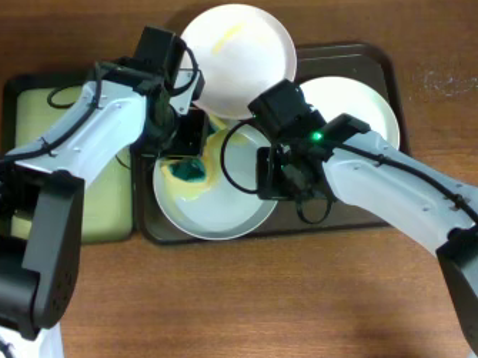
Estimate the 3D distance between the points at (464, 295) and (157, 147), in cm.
45.1
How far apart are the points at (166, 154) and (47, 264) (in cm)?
36.7
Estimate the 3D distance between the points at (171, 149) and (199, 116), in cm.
5.5
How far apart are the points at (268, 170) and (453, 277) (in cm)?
37.8
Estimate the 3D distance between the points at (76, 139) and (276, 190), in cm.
33.0
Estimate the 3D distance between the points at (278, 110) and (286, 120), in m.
0.013
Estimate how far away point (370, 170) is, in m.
0.587
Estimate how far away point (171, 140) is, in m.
0.824
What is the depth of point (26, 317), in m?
0.499
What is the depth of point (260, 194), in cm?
81.7
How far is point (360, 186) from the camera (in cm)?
59.8
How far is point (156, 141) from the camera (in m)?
0.804
